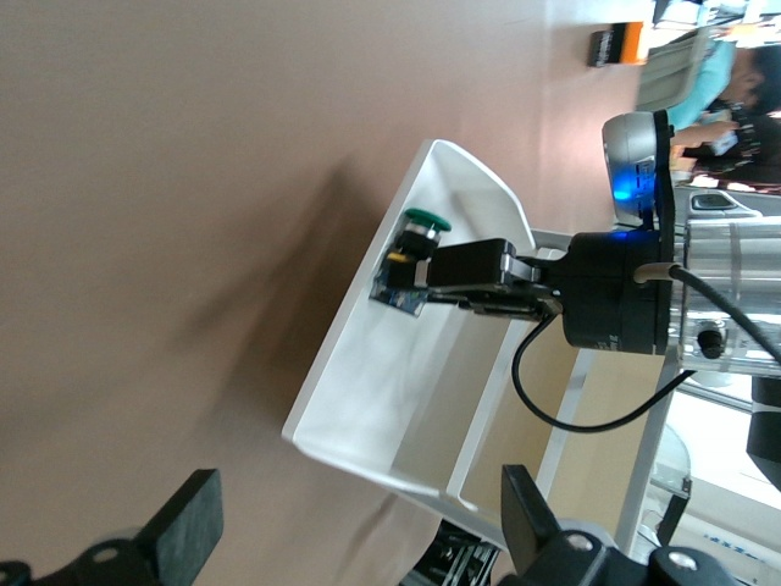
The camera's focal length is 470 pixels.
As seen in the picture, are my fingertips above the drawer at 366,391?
no
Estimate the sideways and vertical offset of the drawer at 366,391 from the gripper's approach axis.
0.013 metres to the left / 0.036 metres down
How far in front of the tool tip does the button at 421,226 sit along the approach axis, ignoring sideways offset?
about 0.194 metres
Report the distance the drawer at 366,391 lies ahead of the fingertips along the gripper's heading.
about 0.229 metres
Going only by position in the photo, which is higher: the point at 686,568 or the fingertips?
the fingertips
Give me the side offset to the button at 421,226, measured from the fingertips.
0.030 metres to the right
